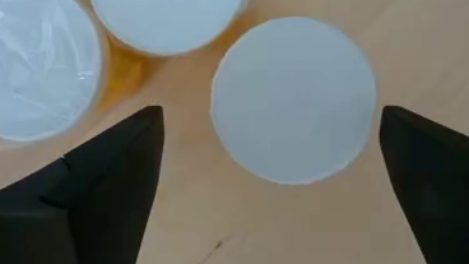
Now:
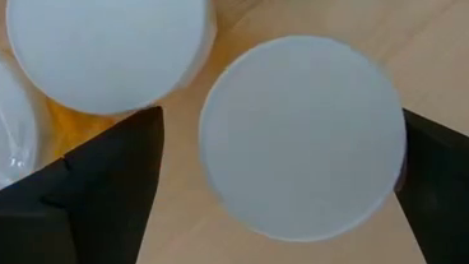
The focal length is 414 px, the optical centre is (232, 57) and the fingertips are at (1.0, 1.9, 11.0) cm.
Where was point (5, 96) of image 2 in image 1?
[75, 24]
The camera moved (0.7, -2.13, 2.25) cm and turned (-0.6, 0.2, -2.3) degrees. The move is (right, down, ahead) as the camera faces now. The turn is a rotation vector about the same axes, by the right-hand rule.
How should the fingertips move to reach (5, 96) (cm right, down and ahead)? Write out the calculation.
Match in image 1: (75, 24)
Lens distortion: small
With the camera's turn undone = (75, 24) rotated by (0.6, -0.2, 2.3) degrees = (75, 13)
Disparity in y = 13 − 96 = -83 px
Pixels from centre = 13 − 57 = -44 px
Depth = (focal length × move down − pixels from centre × move ahead) / disparity = (414 × (-2.13) − (-44) × 2.25) / (-83) = (-881.82 − (-99)) / (-83) = -782.82 / (-83) = 9.4 cm
Right of the camera = (x − centre x) × depth / focal length = (5 − 232) × 9.4 / 414 = -5.2 cm
Down from the camera = (y − centre y) × depth / focal length = (96 − 57) × 9.4 / 414 = 0.9 cm
From the fingertips = (right, down, depth) − fingertips = (-5.2, 0.9, 9.4) − (1.0, 1.9, 11.0) = (-6.2, -1.0, -1.6) cm
Between the fingers? no
